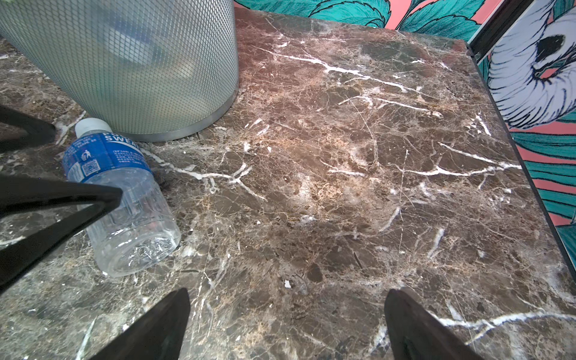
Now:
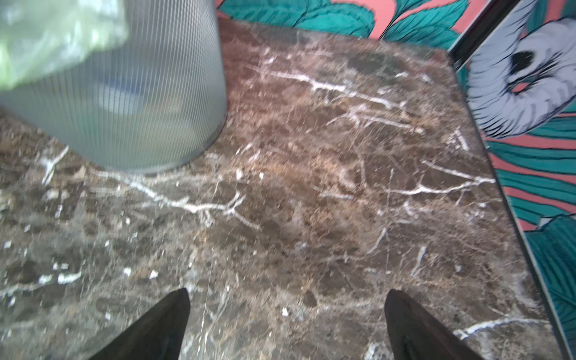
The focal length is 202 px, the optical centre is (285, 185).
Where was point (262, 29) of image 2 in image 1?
[277, 17]
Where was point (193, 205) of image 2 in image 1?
[199, 173]
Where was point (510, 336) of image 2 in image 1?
[544, 332]
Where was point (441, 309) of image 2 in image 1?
[462, 295]
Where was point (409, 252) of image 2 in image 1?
[425, 233]
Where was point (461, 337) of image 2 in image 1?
[486, 327]
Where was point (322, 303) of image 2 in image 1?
[328, 278]
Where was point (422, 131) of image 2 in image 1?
[440, 115]
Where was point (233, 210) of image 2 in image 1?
[239, 179]
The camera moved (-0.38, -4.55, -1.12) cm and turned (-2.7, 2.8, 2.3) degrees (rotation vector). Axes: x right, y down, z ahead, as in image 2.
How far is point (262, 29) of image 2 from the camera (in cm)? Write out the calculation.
Same point in image 1: (277, 17)
Lens distortion: small, but non-square pixels can throw off triangulation
Depth by eye ≈ 40.5 cm
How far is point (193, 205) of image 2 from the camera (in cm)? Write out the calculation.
Same point in image 1: (199, 173)
Lens distortion: small
Without the rotation = (199, 173) rotated by (2.7, -2.8, -2.3) degrees = (186, 167)
Disparity in y = 167 − 205 = -38 px
Pixels from centre = 167 − 185 = -18 px
Depth = (focal length × move down − pixels from centre × move ahead) ÷ disparity = (202 × (-4.55) − (-18) × (-1.12)) ÷ (-38) = (-919.1 − 20.16) ÷ (-38) = -939.26 ÷ (-38) = 24.7 cm
